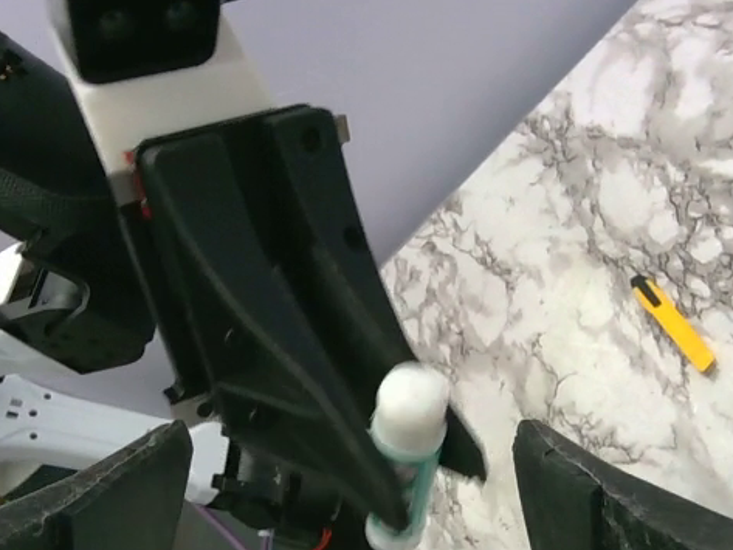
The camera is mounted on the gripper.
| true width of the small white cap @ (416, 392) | 0.7 in |
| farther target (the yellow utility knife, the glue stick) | the yellow utility knife |
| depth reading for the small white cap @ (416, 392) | 5.9 in |
